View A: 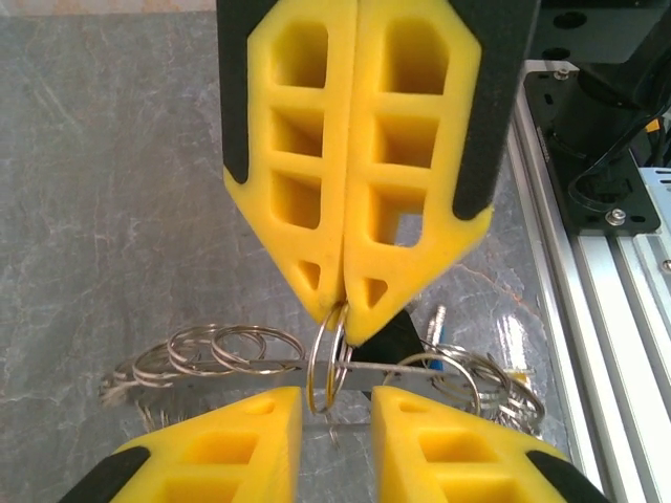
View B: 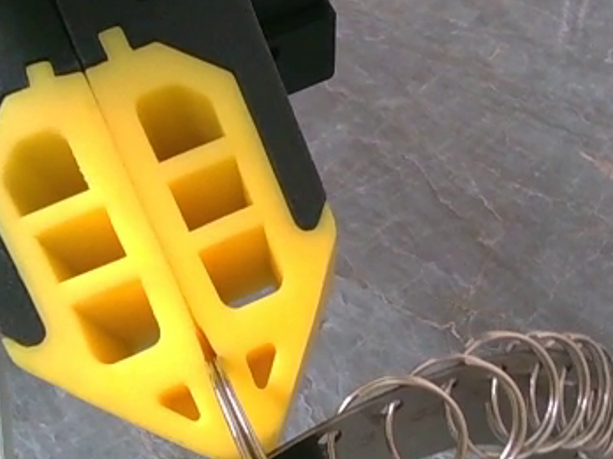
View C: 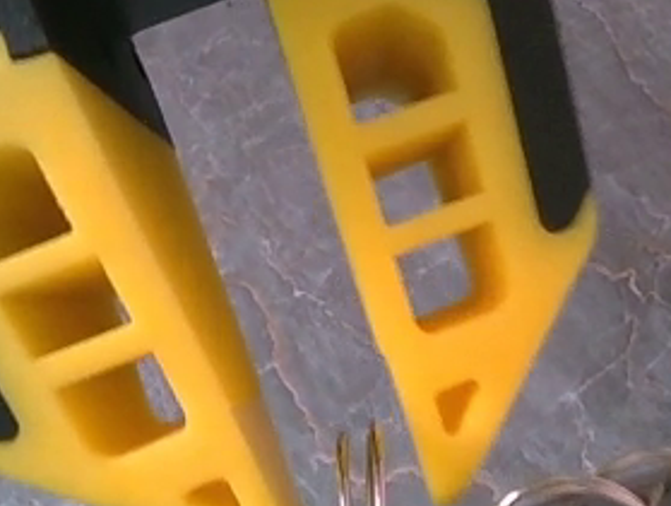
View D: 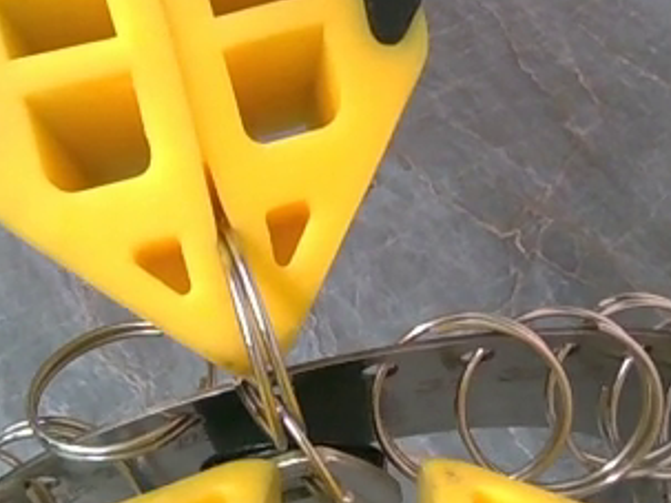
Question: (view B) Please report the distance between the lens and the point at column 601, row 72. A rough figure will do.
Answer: ~51 centimeters

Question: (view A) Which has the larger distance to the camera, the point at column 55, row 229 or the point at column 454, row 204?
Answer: The point at column 55, row 229

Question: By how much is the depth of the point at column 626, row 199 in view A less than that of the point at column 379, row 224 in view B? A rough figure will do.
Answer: 10 centimeters

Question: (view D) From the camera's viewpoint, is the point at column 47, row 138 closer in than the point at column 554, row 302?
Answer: Yes

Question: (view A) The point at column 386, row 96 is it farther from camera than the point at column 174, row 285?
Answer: No

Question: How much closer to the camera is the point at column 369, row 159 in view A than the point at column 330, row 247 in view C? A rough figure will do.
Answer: 30 centimeters

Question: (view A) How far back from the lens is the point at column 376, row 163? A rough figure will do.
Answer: ~7 centimeters

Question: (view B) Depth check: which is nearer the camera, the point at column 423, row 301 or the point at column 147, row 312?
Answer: The point at column 147, row 312

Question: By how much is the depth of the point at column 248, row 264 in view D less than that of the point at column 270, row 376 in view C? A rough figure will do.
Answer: 25 centimeters

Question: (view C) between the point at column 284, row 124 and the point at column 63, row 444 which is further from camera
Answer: The point at column 284, row 124

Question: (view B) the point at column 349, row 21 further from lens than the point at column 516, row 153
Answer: Yes

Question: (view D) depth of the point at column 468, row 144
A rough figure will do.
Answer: ~39 centimeters

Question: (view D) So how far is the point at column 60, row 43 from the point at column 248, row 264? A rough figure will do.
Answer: ~3 centimeters

